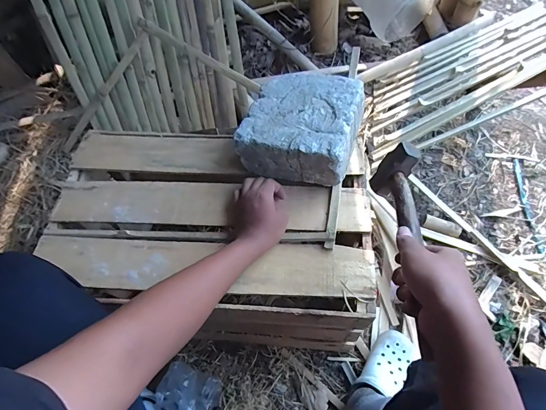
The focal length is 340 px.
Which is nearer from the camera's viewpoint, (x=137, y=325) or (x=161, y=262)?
(x=137, y=325)

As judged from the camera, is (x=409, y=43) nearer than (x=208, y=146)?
No

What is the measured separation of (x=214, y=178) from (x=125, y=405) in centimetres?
42.4

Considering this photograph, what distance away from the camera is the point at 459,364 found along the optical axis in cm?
27.7

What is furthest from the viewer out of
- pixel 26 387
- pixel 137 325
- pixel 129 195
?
pixel 129 195

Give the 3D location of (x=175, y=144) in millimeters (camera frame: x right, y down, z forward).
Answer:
(-202, -124, 733)

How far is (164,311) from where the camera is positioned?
0.373 metres

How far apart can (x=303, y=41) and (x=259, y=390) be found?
1194 mm

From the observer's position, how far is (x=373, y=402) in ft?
2.022

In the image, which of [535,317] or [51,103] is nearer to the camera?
[535,317]

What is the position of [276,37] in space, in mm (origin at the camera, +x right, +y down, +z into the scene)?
(14, -579, 1215)

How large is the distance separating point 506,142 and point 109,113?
1.218 meters

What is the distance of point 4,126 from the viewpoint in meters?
1.106

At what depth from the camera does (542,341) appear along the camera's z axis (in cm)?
78.4

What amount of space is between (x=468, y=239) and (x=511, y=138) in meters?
0.412

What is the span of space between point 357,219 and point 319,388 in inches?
16.88

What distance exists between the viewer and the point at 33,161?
1085 millimetres

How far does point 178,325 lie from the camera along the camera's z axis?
38.4 cm

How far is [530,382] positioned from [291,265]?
13.68 inches

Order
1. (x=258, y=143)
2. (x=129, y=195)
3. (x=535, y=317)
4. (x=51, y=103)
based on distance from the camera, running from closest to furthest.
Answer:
1. (x=258, y=143)
2. (x=129, y=195)
3. (x=535, y=317)
4. (x=51, y=103)

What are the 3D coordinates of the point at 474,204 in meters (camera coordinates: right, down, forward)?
(0.592, 0.000, 0.968)

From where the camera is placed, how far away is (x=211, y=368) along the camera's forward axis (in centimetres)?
78.8

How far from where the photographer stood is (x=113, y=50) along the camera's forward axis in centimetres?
97.4
